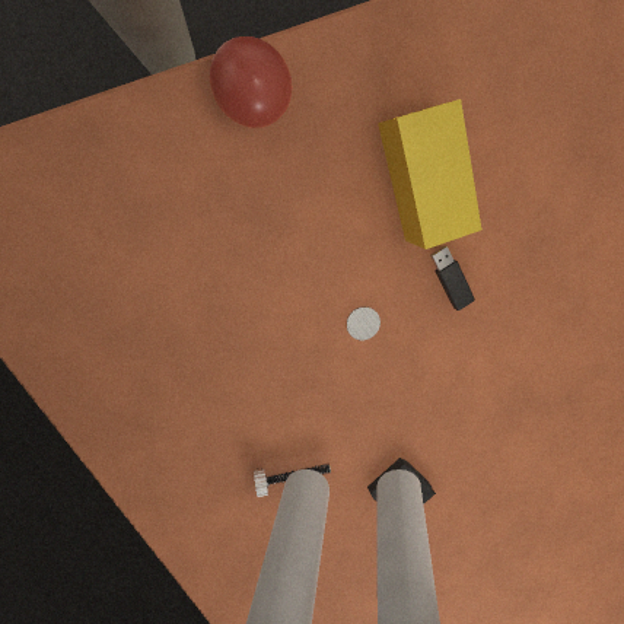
Can you tell me the distance from the gripper's fingers to the bolt at (280,477), in m?
=> 0.221 meters
How far is it, along the gripper's heading, from the fingertips to the plug at (452,279), in m?
=> 0.209 meters
Looking at the image, how far left or right of the fingertips is the plug at (452,279), in m?
=> Right by 0.059 meters
How much up or down, in end-effector terms, separates the jaws' aim from the ball at (251,82), in m?
=> Up by 0.116 meters
Which direction along each gripper axis, and how far, to get the fingertips on the block at (432,174), in m?
=> Right by 0.038 meters, then up by 0.075 meters, then forward by 0.175 meters
pointing line of jaws within 0.022 meters of the spot at pixel (296,245)
True or false?
=> False
How far off is the coin at (363,322) from the hand's fingertips, in m?
=> 0.199 meters
You're looking through the wrist camera. How would you move to aim straight at the spot at pixel (303,267), in m?
=> Left by 0.039 meters, then up by 0.020 meters
